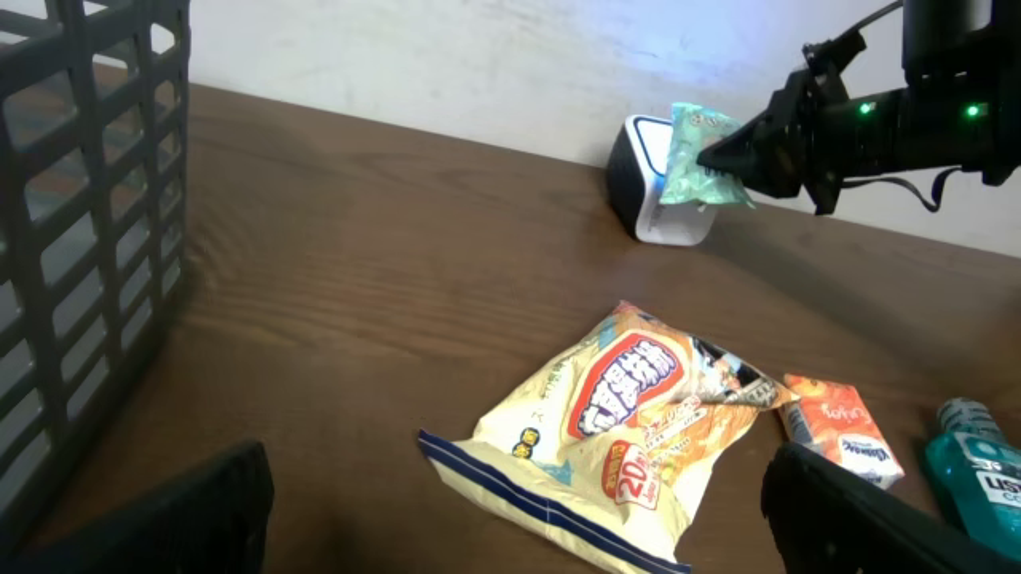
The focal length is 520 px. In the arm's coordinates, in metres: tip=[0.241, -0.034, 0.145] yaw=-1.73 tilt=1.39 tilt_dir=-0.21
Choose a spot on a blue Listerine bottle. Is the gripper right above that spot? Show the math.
Blue Listerine bottle: pixel (973, 461)
Spot straight below the gripper: below the image
Gap right in the image ≈ 0.327 m
Gap up in the image ≈ 0.137 m
Image right, in the arm's axes = (cos(yaw), sin(yaw)) = (cos(-1.73), sin(-1.73)) = (-0.159, -0.987)
Image up, in the arm's axes = (-sin(yaw), cos(yaw)) = (0.987, -0.159)
Move = gap right × image right + gap up × image up = 0.327 × (-0.159, -0.987) + 0.137 × (0.987, -0.159) = (0.083, -0.345) m
Goal = tip + move = (0.241, -0.034) + (0.083, -0.345) = (0.324, -0.379) m
Length of the move = √(0.083² + (-0.345)²) = 0.355 m
Lined up (within 0.02 m)? 0.355 ≥ 0.02, so no
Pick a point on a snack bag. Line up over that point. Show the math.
Snack bag: pixel (583, 461)
Spot straight below the gripper: below the image
Gap right in the image ≈ 0.070 m
Gap up in the image ≈ 0.096 m
Image right, in the arm's axes = (cos(yaw), sin(yaw)) = (cos(-1.73), sin(-1.73)) = (-0.159, -0.987)
Image up, in the arm's axes = (-sin(yaw), cos(yaw)) = (0.987, -0.159)
Move = gap right × image right + gap up × image up = 0.070 × (-0.159, -0.987) + 0.096 × (0.987, -0.159) = (0.084, -0.084) m
Goal = tip + move = (0.241, -0.034) + (0.084, -0.084) = (0.325, -0.118) m
Length of the move = √(0.084² + (-0.084)²) = 0.119 m
Lined up to begin with (within 0.02 m)? 0.119 ≥ 0.02, so no
